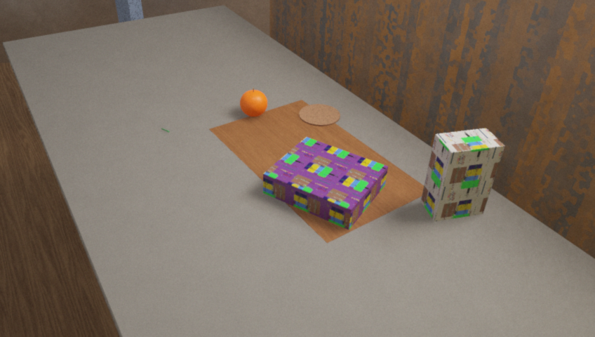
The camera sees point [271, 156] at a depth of 112.6 cm.
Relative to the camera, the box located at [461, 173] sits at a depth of 90.9 cm.
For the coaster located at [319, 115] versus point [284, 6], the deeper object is point [284, 6].
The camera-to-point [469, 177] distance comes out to 92.0 cm.
